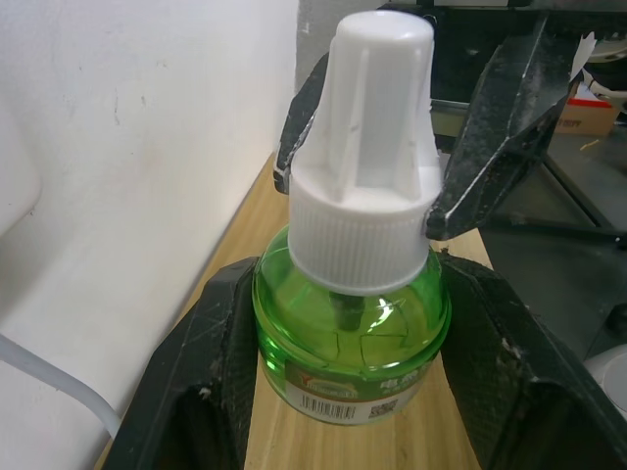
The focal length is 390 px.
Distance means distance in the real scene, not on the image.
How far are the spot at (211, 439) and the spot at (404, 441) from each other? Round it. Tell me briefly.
roughly 23 cm
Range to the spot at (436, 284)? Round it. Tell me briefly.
Close to 8 cm.
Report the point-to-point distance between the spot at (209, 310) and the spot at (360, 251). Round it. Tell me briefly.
3 cm or so.
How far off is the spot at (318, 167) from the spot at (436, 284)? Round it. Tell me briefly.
Roughly 3 cm.
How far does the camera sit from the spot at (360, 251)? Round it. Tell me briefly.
6 cm or so.
